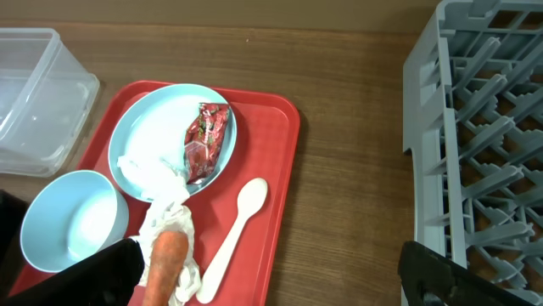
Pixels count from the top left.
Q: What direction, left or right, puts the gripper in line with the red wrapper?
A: Left.
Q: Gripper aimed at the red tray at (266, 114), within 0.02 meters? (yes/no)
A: No.
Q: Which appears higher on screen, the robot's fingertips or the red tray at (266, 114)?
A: The red tray at (266, 114).
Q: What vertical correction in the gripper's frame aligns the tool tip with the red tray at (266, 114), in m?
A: Down by 0.045 meters.
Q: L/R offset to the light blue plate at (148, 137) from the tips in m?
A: Left by 0.180 meters.
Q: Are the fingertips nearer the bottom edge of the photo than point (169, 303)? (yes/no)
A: No.
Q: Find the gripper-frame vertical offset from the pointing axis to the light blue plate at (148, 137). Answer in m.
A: Down by 0.077 meters.
